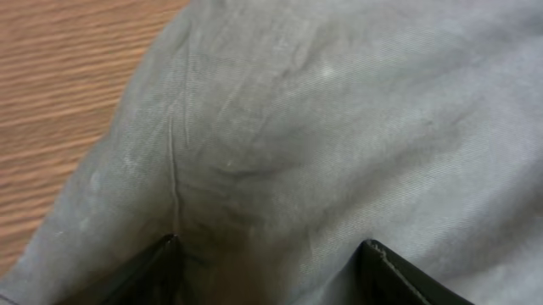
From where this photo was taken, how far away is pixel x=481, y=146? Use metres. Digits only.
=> 0.124
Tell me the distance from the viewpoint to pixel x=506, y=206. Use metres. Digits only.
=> 0.118
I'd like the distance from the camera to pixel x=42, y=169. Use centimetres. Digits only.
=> 10.7
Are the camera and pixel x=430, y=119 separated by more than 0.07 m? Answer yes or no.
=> Yes.
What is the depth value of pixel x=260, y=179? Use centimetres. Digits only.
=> 11.4
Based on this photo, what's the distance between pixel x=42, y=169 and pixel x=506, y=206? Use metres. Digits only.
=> 0.193
